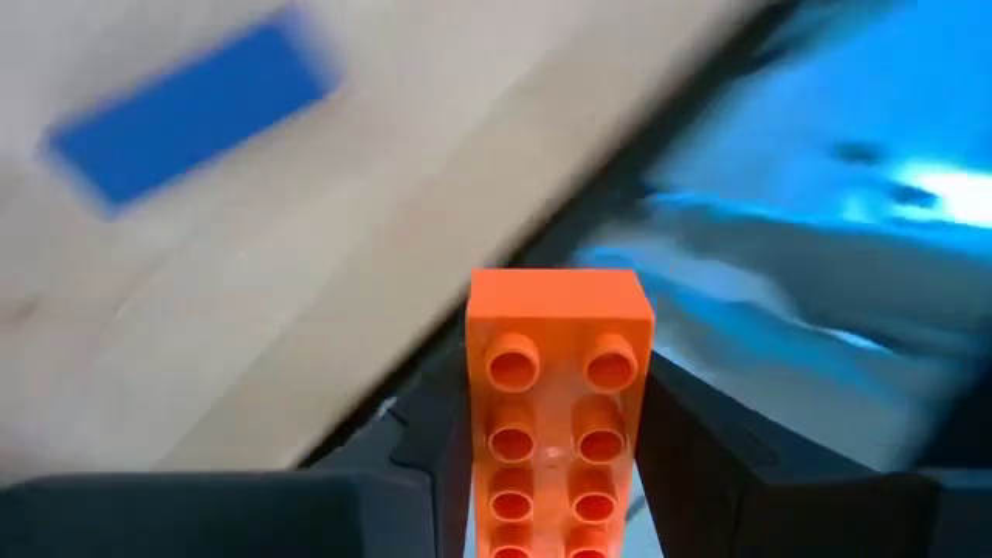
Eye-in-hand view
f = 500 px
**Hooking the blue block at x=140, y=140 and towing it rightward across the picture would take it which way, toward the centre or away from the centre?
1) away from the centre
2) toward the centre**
2)

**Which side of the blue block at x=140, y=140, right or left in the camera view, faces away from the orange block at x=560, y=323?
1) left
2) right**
1)

